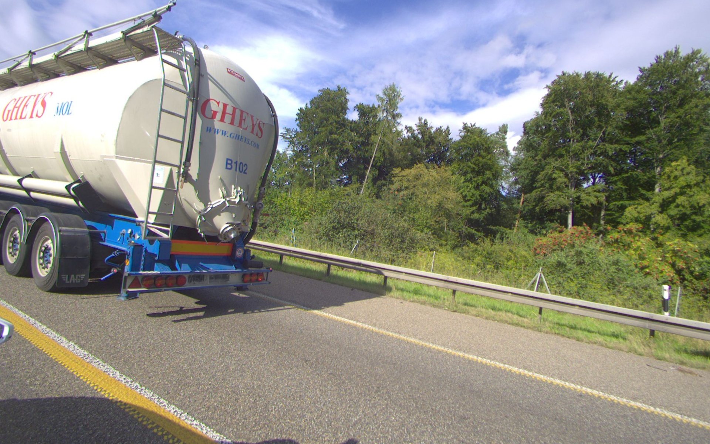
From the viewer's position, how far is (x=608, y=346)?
22.8ft

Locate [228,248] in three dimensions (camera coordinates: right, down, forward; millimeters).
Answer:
(-1991, 250, 5671)

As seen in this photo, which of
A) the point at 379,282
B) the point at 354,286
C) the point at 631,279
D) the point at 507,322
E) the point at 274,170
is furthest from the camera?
the point at 631,279

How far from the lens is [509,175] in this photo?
182ft

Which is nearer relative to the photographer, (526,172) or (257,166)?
(257,166)

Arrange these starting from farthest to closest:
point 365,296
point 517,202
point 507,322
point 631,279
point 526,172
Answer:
point 517,202 → point 526,172 → point 631,279 → point 365,296 → point 507,322

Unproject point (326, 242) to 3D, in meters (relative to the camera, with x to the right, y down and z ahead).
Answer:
(-1.65, 0.55, 19.83)

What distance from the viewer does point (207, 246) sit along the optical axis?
5.33m

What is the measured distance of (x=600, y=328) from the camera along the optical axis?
8.98 meters

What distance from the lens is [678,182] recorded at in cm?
2424

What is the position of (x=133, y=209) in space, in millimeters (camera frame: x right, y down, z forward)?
(-3389, -324, 5544)

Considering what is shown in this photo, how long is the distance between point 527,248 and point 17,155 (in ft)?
64.0

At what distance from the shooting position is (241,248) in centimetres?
593

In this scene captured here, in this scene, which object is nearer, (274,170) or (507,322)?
(274,170)

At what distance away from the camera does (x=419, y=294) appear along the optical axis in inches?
404

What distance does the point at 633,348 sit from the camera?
6904 mm

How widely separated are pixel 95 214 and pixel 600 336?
9.65m

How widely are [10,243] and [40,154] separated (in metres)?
1.65

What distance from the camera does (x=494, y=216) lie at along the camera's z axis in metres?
69.4

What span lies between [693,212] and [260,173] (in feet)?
96.5

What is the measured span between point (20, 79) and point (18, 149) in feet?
7.37

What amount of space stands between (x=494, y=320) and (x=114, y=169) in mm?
7544

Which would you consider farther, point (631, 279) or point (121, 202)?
point (631, 279)
